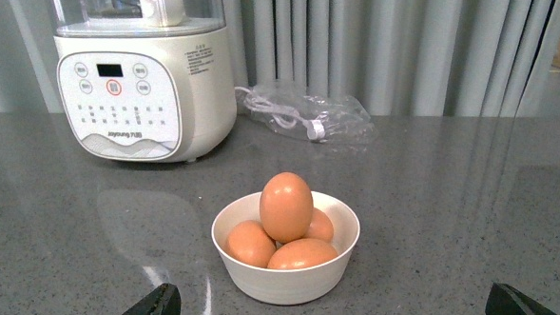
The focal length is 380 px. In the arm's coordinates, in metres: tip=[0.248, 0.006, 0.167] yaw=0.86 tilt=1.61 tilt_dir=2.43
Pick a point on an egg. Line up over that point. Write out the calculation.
Egg: pixel (287, 202)
Where the gripper would land: below the picture
Offset right in the picture ≈ -0.015 m
Offset up in the picture ≈ 0.174 m
Picture right, in the arm's axes = (cos(yaw), sin(yaw)) = (cos(0.86), sin(0.86)) = (0.652, 0.758)
Picture up, in the arm's axes = (-sin(yaw), cos(yaw)) = (-0.758, 0.652)
Move = offset right * picture right + offset up * picture up = -0.015 * (0.652, 0.758) + 0.174 * (-0.758, 0.652) = (-0.142, 0.102) m
Goal = tip + move = (0.248, 0.006) + (-0.142, 0.102) = (0.106, 0.108) m
Distance to move = sqrt((-0.142)^2 + 0.102^2) = 0.175 m
Lined up before moving (within 0.02 m)? 0.175 >= 0.02, so no
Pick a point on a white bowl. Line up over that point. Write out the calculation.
White bowl: pixel (268, 285)
Where the gripper would land: below the picture
Offset right in the picture ≈ -0.030 m
Offset up in the picture ≈ 0.134 m
Picture right, in the arm's axes = (cos(yaw), sin(yaw)) = (cos(0.86), sin(0.86)) = (0.652, 0.758)
Picture up, in the arm's axes = (-sin(yaw), cos(yaw)) = (-0.758, 0.652)
Move = offset right * picture right + offset up * picture up = -0.030 * (0.652, 0.758) + 0.134 * (-0.758, 0.652) = (-0.121, 0.065) m
Goal = tip + move = (0.248, 0.006) + (-0.121, 0.065) = (0.127, 0.071) m
Distance to move = sqrt((-0.121)^2 + 0.065^2) = 0.137 m
Lined up before moving (within 0.02 m)? 0.137 >= 0.02, so no
